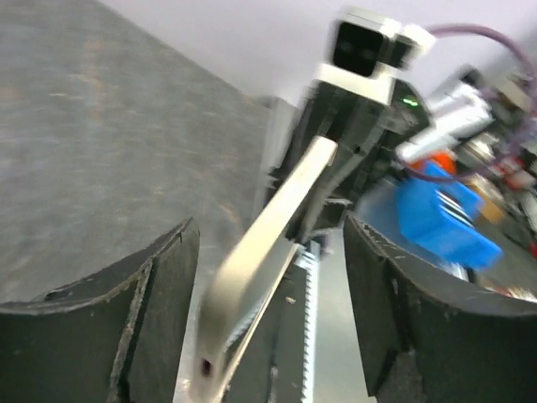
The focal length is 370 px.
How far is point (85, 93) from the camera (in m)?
0.515
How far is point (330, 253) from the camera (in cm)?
64.3
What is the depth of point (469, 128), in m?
0.493
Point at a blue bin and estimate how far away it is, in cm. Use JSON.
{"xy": [427, 226], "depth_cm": 75.9}
